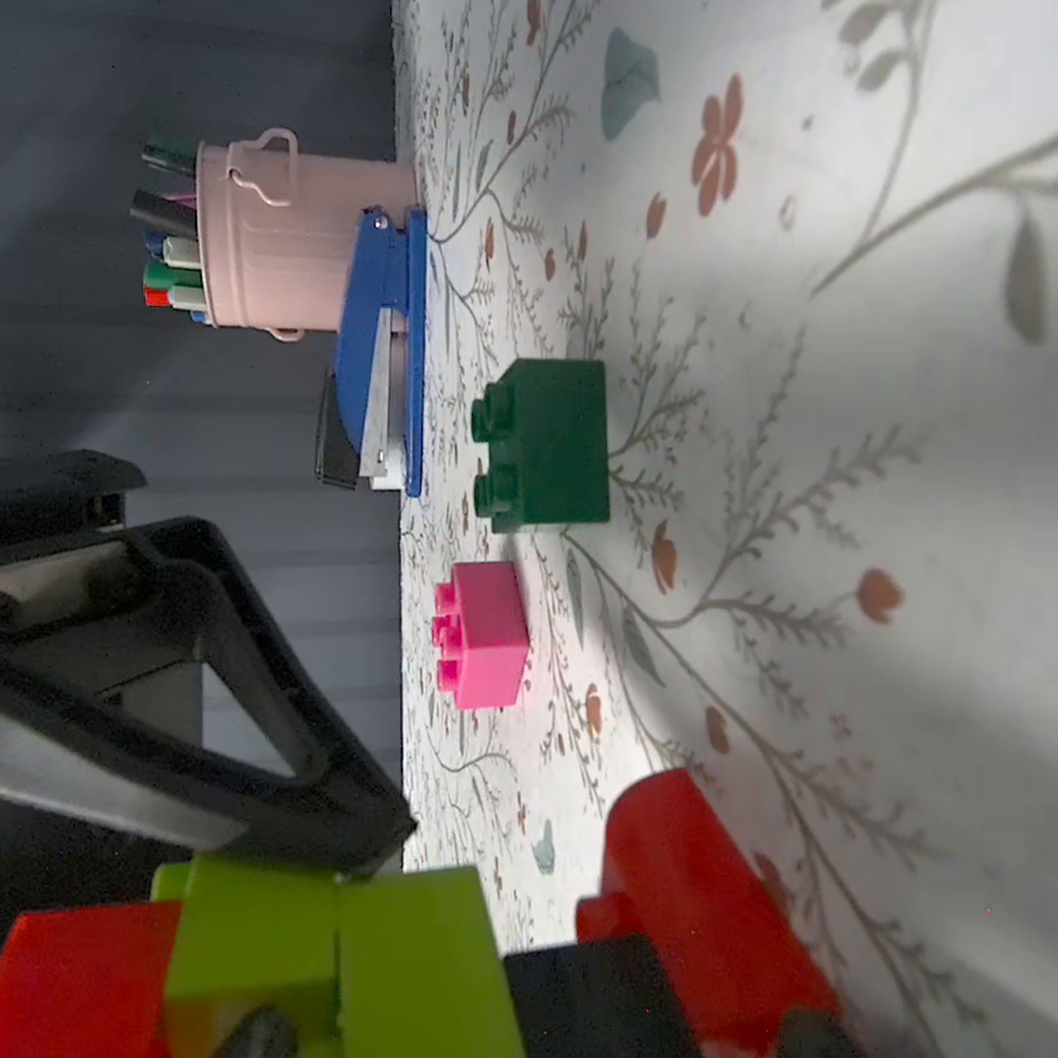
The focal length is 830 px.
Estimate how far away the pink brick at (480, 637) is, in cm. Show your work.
Actual size ≈ 4.2 cm
Edge pixels: (476, 563), (484, 708)
Apparent size = √((484 − 476)² + (708 − 563)²) = 145 px
Depth = focal length × actual size / apparent size = 830 × 4.2 / 145 = 24.0 cm
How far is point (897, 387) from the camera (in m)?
0.085
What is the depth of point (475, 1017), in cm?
9.2
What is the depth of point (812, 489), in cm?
10.0
